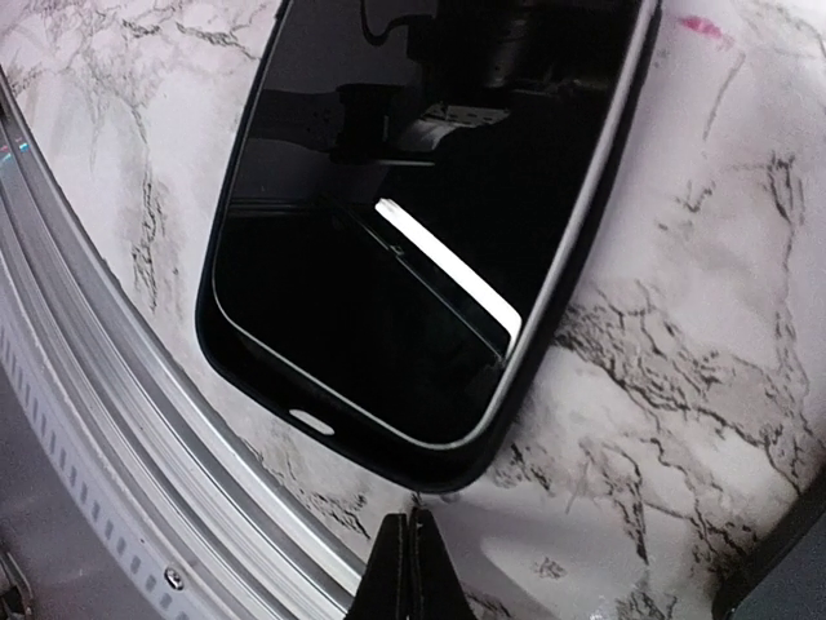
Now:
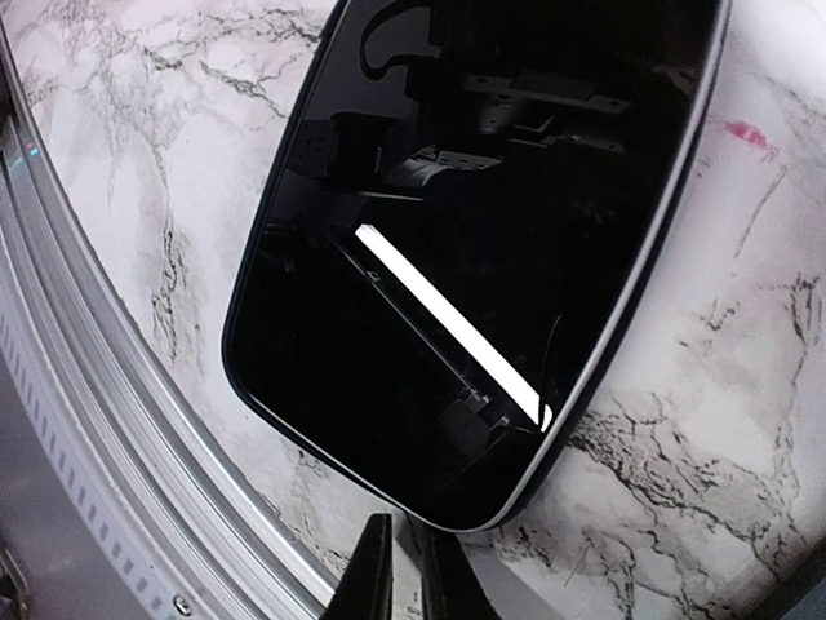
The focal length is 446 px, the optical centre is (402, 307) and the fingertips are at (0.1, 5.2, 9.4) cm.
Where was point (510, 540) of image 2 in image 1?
[503, 461]
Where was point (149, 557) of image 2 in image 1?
[138, 530]
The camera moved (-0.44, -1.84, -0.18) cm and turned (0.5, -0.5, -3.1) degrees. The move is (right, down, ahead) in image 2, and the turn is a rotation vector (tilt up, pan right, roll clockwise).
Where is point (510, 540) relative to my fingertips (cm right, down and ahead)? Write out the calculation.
In image 1: (503, 461)
Lens distortion: too large to triangulate
Depth ≈ 8.8 cm
Right of the camera ≈ 2.4 cm
Down from the camera ≈ 5.2 cm
From the fingertips = (right, down, depth) - fingertips = (2.4, 5.2, 8.8) - (0.1, 5.2, 9.4) = (2.3, 0.0, -0.6) cm
If I closed now, would that point be between the fingertips? maybe
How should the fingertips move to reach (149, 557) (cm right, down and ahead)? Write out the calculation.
In image 1: (138, 530)
Lens distortion: too large to triangulate
Depth ≈ 14.6 cm
Right of the camera ≈ -10.7 cm
Down from the camera ≈ 10.5 cm
From the fingertips = (right, down, depth) - fingertips = (-10.7, 10.5, 14.6) - (0.1, 5.2, 9.4) = (-10.8, 5.3, 5.2) cm
If I closed now, would that point be between the fingertips? no
